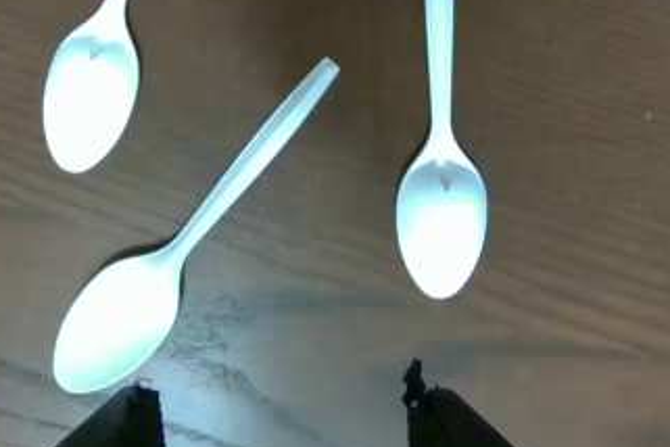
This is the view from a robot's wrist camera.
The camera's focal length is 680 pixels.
Need the left-right offset of the white spoon at [443, 191] wrt the fingertips.
right 6.9 cm
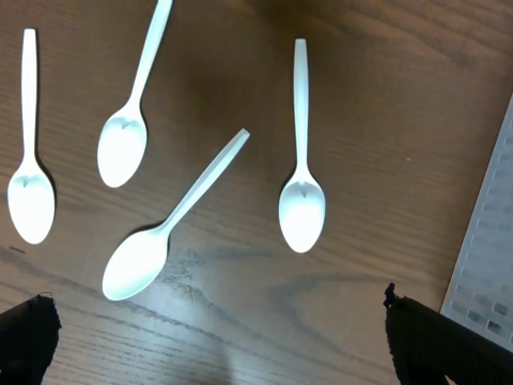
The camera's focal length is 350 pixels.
Need the left-right offset of the white spoon at [302, 197] wrt the fingertips.
right 6.9 cm
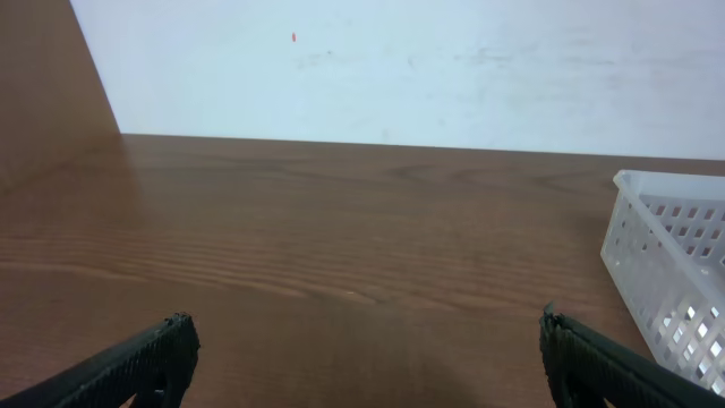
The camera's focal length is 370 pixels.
Need the left-right offset of the white container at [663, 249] wrt the fingertips.
right 21.6 cm
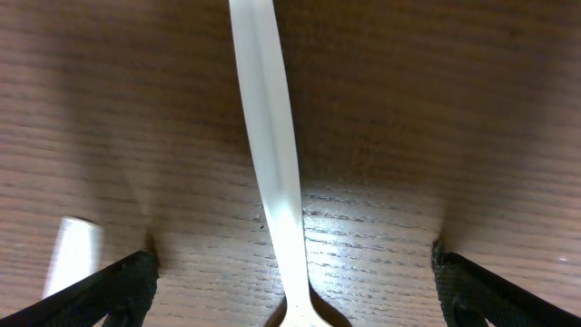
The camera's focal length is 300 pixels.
Need the left-right offset of the white spoon at [255, 31] wrt the fingertips.
left 0.8 cm
